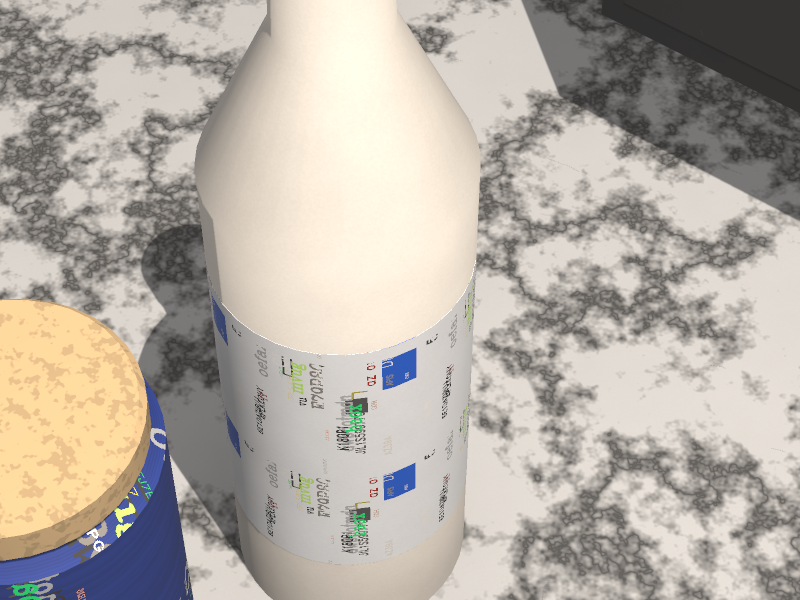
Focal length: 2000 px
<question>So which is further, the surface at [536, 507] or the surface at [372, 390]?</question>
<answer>The surface at [536, 507].</answer>
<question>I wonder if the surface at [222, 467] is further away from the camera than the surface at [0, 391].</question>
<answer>Yes.</answer>
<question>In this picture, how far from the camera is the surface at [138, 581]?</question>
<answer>~56.7 cm.</answer>
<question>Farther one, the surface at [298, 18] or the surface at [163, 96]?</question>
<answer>The surface at [163, 96].</answer>
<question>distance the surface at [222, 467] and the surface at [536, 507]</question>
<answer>~10.9 cm.</answer>
